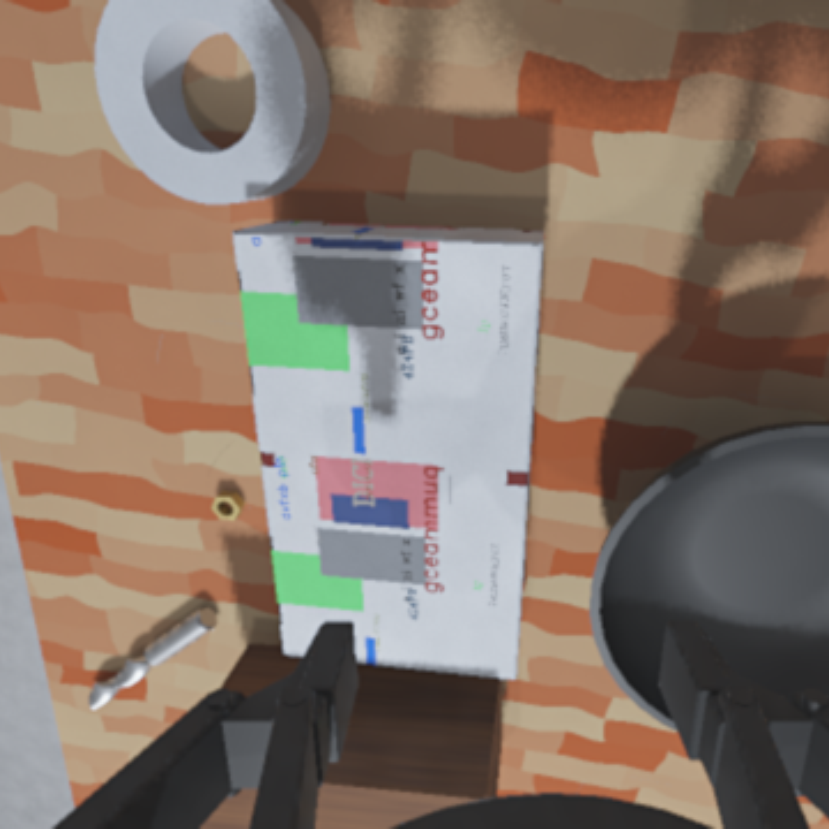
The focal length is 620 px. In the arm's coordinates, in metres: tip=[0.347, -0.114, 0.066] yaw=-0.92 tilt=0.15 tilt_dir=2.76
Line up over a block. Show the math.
Block: pixel (390, 742)
Going straight down, the gripper lands at: (520, 550)
Error right in the image ~ -0.042 m
Error up in the image ~ -0.075 m
Image right, in the arm's axes = (cos(yaw), sin(yaw)) = (cos(-0.92), sin(-0.92)) = (0.606, -0.796)
Image up, in the arm's axes = (-sin(yaw), cos(yaw)) = (0.796, 0.606)
Move = error right * image right + error up * image up = -0.042 * (0.606, -0.796) + (-0.075) * (0.796, 0.606) = (-0.085, -0.012) m
Goal = tip + move = (0.347, -0.114) + (-0.085, -0.012) = (0.262, -0.126) m
Length of the move = sqrt((-0.085)**2 + (-0.012)**2) = 0.086 m
Already lined up (within 0.02 m)? 0.086 >= 0.02, so no
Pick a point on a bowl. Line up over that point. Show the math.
Bowl: pixel (814, 569)
Going straight down, the gripper lands at: (520, 550)
Error right in the image ~ 0.101 m
Error up in the image ~ -0.018 m
Image right, in the arm's axes = (cos(yaw), sin(yaw)) = (cos(-0.92), sin(-0.92)) = (0.606, -0.796)
Image up, in the arm's axes = (-sin(yaw), cos(yaw)) = (0.796, 0.606)
Move = error right * image right + error up * image up = 0.101 * (0.606, -0.796) + (-0.018) * (0.796, 0.606) = (0.047, -0.091) m
Goal = tip + move = (0.347, -0.114) + (0.047, -0.091) = (0.394, -0.205) m
Length of the move = sqrt(0.047**2 + (-0.091)**2) = 0.102 m
Already lined up (within 0.02 m)? 0.102 >= 0.02, so no
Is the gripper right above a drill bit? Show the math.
Drill bit: pixel (155, 655)
Going straight down, the gripper lands at: (520, 550)
Error right in the image ~ -0.150 m
Error up in the image ~ -0.080 m
Image right, in the arm's axes = (cos(yaw), sin(yaw)) = (cos(-0.92), sin(-0.92)) = (0.606, -0.796)
Image up, in the arm's axes = (-sin(yaw), cos(yaw)) = (0.796, 0.606)
Move = error right * image right + error up * image up = -0.150 * (0.606, -0.796) + (-0.080) * (0.796, 0.606) = (-0.155, 0.071) m
Goal = tip + move = (0.347, -0.114) + (-0.155, 0.071) = (0.192, -0.043) m
Length of the move = sqrt((-0.155)**2 + 0.071**2) = 0.170 m
Lined up (within 0.02 m)? 0.170 >= 0.02, so no
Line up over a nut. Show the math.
Nut: pixel (224, 510)
Going straight down, the gripper lands at: (520, 550)
Error right in the image ~ -0.113 m
Error up in the image ~ -0.012 m, ignoring height (the point only appears above the landing spot because of the viewpoint)
Image right, in the arm's axes = (cos(yaw), sin(yaw)) = (cos(-0.92), sin(-0.92)) = (0.606, -0.796)
Image up, in the arm's axes = (-sin(yaw), cos(yaw)) = (0.796, 0.606)
Move = error right * image right + error up * image up = -0.113 * (0.606, -0.796) + (-0.012) * (0.796, 0.606) = (-0.078, 0.083) m
Goal = tip + move = (0.347, -0.114) + (-0.078, 0.083) = (0.269, -0.031) m
Length of the move = sqrt((-0.078)**2 + 0.083**2) = 0.114 m
Already lined up (within 0.02 m)? 0.114 >= 0.02, so no
